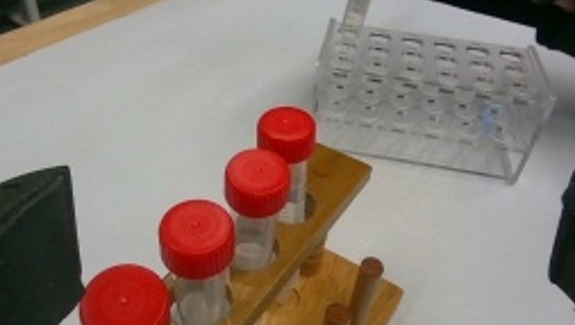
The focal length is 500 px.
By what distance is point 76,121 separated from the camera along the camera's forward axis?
38.7cm

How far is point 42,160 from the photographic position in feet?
1.145

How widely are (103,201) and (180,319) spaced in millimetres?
184

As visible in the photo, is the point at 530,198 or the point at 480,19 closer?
the point at 530,198

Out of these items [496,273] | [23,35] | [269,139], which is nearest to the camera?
[269,139]

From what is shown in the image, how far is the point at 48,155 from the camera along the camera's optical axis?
1.157 feet

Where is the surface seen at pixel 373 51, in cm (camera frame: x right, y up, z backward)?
(6.3, 8.2, -36.6)

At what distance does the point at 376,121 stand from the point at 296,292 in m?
0.147

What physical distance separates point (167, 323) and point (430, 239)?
231 mm

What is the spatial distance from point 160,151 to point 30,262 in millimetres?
300

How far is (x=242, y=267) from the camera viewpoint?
0.180 metres

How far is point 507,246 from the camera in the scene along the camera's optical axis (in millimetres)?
317

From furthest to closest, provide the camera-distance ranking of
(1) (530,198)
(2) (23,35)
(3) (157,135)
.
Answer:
1. (2) (23,35)
2. (3) (157,135)
3. (1) (530,198)

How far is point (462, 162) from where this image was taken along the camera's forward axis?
364mm

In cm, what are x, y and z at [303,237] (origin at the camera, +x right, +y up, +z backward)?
(0.6, -3.0, -19.7)

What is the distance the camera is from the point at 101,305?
4.56 inches

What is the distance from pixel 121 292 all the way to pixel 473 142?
0.961ft

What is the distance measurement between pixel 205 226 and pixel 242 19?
45.6 cm

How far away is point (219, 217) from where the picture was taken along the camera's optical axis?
137mm

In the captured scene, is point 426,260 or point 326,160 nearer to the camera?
point 326,160

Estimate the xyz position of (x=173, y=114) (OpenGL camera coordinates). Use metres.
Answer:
(-0.094, 0.039, -0.403)

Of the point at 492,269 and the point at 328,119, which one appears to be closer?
the point at 492,269

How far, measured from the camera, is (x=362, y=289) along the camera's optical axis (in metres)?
0.208
